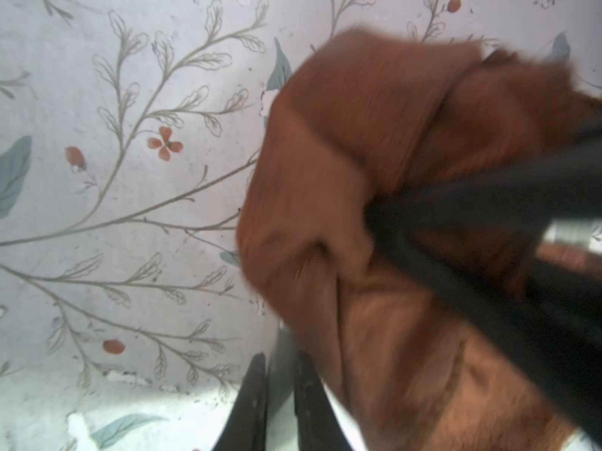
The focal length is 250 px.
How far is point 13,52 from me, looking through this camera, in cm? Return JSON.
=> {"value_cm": 8.2}
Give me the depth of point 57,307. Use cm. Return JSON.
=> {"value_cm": 9.1}
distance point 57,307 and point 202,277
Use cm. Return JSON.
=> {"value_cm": 5.3}
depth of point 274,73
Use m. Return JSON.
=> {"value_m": 0.105}
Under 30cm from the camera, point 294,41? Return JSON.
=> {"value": true}
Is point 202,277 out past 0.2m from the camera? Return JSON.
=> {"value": false}
